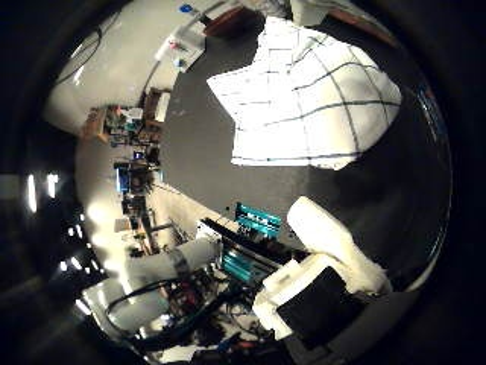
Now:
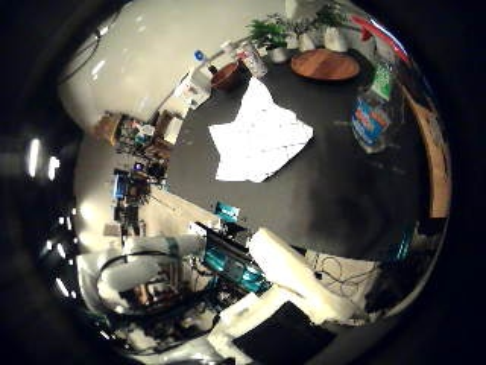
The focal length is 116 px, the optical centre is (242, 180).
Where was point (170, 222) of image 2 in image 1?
[179, 210]
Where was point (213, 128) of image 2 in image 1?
[216, 82]
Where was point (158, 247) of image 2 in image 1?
[164, 269]
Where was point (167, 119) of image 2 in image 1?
[156, 96]
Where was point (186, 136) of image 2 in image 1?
[176, 106]
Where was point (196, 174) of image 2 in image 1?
[196, 156]
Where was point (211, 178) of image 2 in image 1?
[222, 161]
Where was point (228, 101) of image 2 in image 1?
[233, 47]
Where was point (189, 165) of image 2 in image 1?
[183, 143]
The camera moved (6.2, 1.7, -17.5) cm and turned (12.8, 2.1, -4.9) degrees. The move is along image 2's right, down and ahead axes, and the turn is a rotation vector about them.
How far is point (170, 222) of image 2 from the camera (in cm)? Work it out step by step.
Match in image 1: (179, 210)
Lens distortion: too large to triangulate
Depth by eye ≈ 196.0 cm
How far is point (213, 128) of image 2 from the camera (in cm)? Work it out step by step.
Match in image 1: (216, 82)
Lens distortion: too large to triangulate
Depth by eye ≈ 44.6 cm
